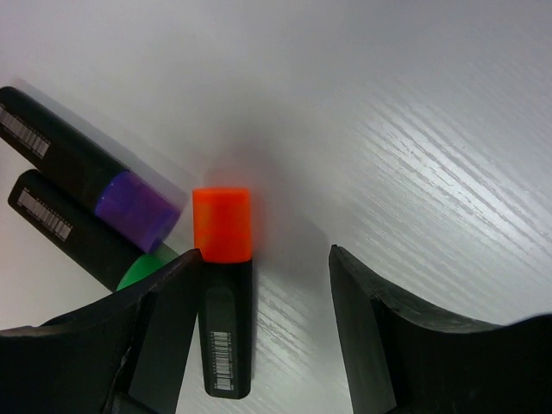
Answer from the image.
The camera sees the orange cap at a depth of 15 centimetres.
